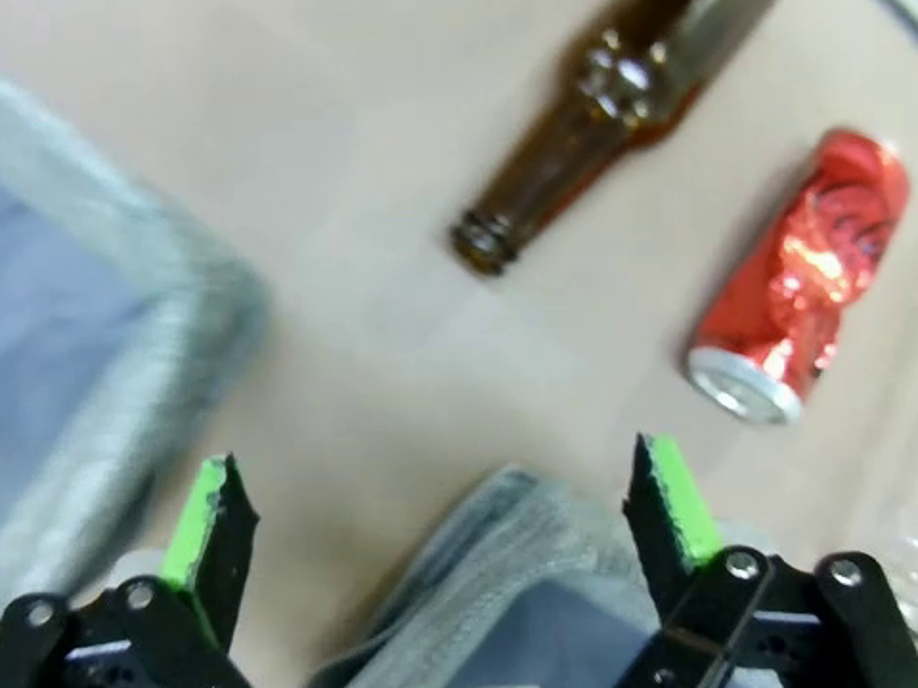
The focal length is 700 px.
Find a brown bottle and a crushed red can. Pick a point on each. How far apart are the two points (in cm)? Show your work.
Brown bottle: at (616, 85), depth ≈ 24.4 cm
Crushed red can: at (800, 279), depth ≈ 24.3 cm
Difference in the image plane ≈ 10.4 cm
Depth difference = 24.4 − 24.3 = 0.1 cm
Total distance = √(difference in the image plane² + depth difference²) = √(10.4² + 0.1²) = 10.4 cm
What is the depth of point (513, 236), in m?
0.25
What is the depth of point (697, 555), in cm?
10.0
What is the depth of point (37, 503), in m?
0.24
